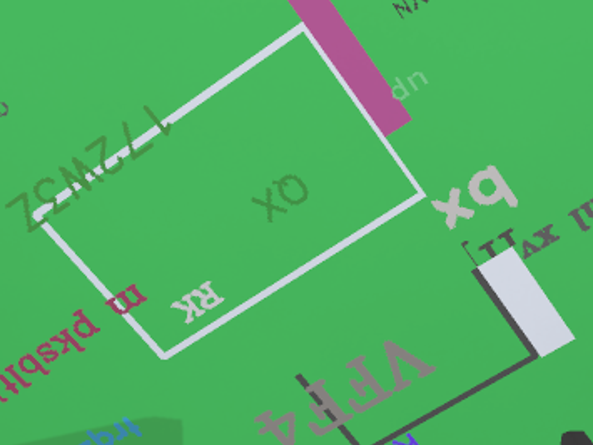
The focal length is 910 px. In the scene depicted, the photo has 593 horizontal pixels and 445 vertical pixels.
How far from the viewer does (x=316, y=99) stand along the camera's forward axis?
134 millimetres

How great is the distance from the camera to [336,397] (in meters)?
0.157

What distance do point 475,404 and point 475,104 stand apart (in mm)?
53

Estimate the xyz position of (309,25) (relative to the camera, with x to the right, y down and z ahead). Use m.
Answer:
(0.002, -0.028, 0.130)

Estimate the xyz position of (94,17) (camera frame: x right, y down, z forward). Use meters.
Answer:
(-0.029, -0.029, 0.129)

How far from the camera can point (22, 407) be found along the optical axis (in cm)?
15.7

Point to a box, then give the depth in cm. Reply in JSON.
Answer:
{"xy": [311, 204], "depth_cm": 14.1}

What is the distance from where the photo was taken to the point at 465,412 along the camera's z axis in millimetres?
158

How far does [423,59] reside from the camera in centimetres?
13.2

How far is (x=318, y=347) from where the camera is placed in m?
0.152

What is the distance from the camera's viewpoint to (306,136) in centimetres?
13.7

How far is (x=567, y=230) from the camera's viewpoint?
0.144 metres
